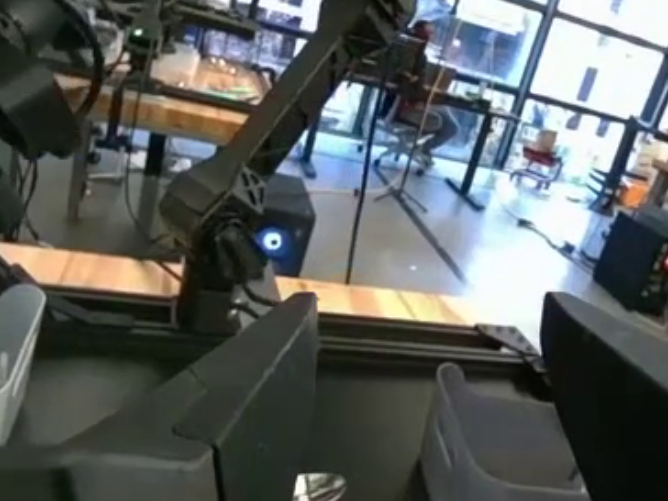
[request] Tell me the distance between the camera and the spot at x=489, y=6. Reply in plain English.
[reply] The range from the camera to the spot at x=489, y=6 is 4.35 metres.
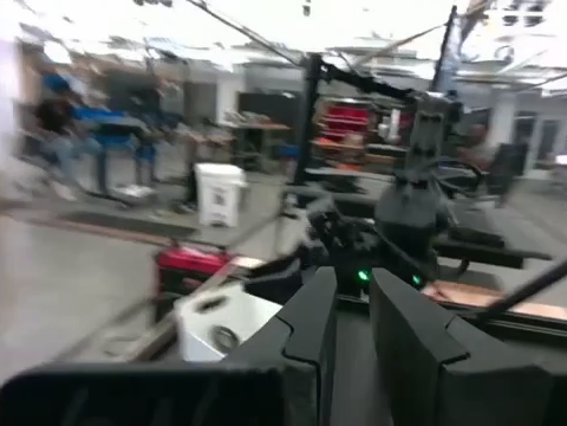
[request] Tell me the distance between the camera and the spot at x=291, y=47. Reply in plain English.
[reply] The range from the camera to the spot at x=291, y=47 is 5.08 metres.
